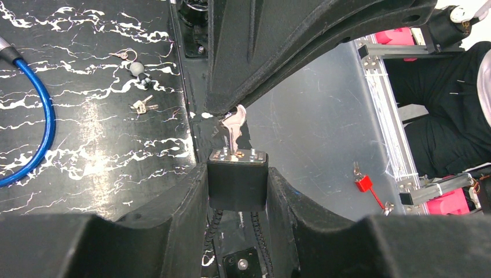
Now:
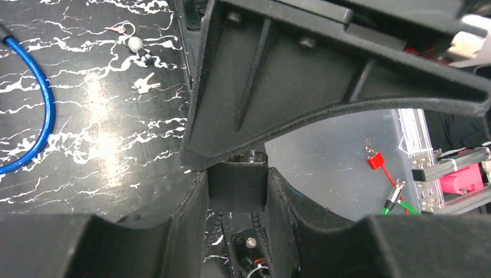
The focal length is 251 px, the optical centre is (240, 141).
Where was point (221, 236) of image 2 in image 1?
[212, 256]
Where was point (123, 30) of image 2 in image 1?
[125, 56]
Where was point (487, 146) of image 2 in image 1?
[469, 172]
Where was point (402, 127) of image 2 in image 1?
[388, 152]
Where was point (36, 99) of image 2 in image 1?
[37, 117]
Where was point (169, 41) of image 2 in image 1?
[168, 68]
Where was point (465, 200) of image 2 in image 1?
hidden
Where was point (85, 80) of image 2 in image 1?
[86, 100]
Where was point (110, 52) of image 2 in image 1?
[112, 75]
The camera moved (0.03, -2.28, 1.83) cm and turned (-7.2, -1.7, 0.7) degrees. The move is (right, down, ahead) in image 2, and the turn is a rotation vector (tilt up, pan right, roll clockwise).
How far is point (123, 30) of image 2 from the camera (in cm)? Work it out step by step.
Match in image 1: (125, 56)
Lens distortion: small
Without the rotation = (125, 56) rotated by (7.2, 1.7, -0.7) degrees = (127, 22)
Disparity in y = 22 − 30 = -8 px, too small to triangulate
Depth by eye ≈ 45.0 cm
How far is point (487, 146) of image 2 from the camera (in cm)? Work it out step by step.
Match in image 1: (469, 172)
Lens distortion: small
Without the rotation = (469, 172) rotated by (7.2, 1.7, -0.7) degrees = (482, 138)
Disparity in y = 138 − 146 = -8 px, too small to triangulate
Depth by eye ≈ 70.9 cm
